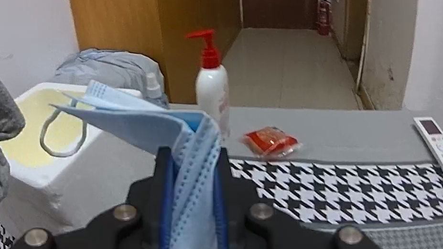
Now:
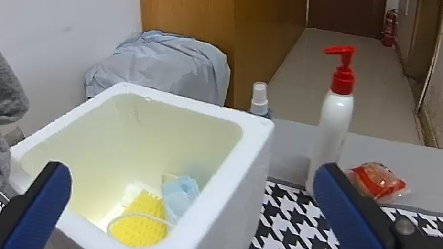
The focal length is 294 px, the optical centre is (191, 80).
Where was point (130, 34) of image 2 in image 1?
[68, 55]
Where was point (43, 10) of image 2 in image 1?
out of view
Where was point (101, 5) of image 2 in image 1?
[37, 30]
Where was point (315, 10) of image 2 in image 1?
[248, 11]
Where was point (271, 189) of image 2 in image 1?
hidden
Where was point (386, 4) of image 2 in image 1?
out of view
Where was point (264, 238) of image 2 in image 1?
hidden
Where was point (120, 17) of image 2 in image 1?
[57, 40]
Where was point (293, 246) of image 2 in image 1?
hidden
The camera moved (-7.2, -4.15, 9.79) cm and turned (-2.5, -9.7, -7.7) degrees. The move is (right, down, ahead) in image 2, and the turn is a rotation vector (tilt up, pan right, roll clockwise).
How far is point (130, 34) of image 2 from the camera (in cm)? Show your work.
Match in image 1: (68, 55)
Lens distortion: too large to triangulate
Estimated depth ≈ 163.7 cm
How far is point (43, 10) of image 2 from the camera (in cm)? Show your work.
Match in image 1: out of view, so can't triangulate
Estimated depth ≈ 110.9 cm
